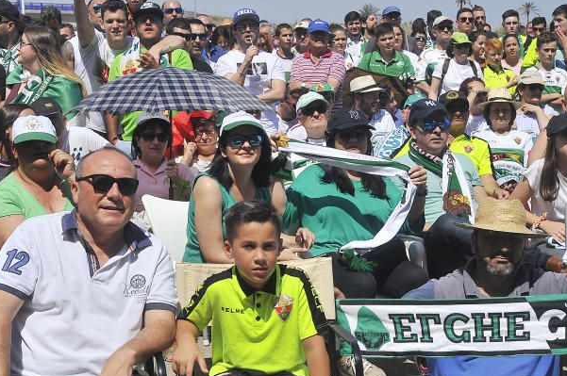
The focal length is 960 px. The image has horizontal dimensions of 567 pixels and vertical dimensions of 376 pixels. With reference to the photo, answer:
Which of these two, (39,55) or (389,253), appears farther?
(39,55)

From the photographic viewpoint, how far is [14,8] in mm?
11335

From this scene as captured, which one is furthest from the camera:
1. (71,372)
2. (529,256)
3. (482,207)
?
(529,256)

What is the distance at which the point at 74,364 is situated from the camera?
159 inches

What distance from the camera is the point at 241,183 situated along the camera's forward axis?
5.72 m

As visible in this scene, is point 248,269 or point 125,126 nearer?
point 248,269

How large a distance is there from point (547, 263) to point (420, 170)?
1.11 meters

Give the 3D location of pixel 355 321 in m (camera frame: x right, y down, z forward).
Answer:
(0.35, 0.65, 4.65)

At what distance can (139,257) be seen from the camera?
419cm

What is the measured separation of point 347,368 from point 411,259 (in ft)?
3.75

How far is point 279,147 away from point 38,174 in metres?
1.70

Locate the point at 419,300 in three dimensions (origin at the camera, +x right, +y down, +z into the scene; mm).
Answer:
(658, 543, 4630)

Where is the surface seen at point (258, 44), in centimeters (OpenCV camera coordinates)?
(-31, -180, 1226)

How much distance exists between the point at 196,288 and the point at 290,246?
4.46ft

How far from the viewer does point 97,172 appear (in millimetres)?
4093

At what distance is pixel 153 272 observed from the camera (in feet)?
13.7

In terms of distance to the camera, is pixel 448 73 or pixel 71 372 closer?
pixel 71 372

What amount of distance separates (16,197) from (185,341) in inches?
70.9

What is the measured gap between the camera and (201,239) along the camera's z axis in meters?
5.51

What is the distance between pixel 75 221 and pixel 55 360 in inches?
23.3

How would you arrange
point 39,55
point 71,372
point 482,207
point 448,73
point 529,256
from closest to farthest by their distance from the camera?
point 71,372 → point 482,207 → point 529,256 → point 39,55 → point 448,73

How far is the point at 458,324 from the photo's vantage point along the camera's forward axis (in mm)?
4579

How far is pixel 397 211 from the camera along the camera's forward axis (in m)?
6.34
